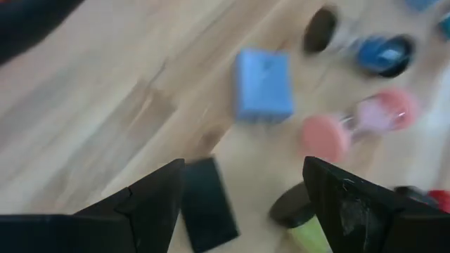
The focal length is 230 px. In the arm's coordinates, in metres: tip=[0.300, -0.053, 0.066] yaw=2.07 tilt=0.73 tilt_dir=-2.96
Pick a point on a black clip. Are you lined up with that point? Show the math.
Black clip: pixel (207, 204)
Where the gripper would land if it went straight down: (217, 182)
Gap right in the picture ≈ -0.007 m
Gap up in the picture ≈ -0.015 m
Picture right, in the arm's axes = (cos(yaw), sin(yaw)) = (cos(2.07), sin(2.07)) = (-0.479, 0.878)
Picture up, in the arm's axes = (-sin(yaw), cos(yaw)) = (-0.878, -0.479)
Move = gap right × picture right + gap up × picture up = -0.007 × (-0.479, 0.878) + (-0.015) × (-0.878, -0.479) = (0.017, 0.001) m
New position = tip + move = (0.300, -0.053) + (0.017, 0.001) = (0.317, -0.052) m
Length of the move = √(0.017² + 0.001²) = 0.017 m
Lined up (within 0.02 m)? 0.017 < 0.02, so yes
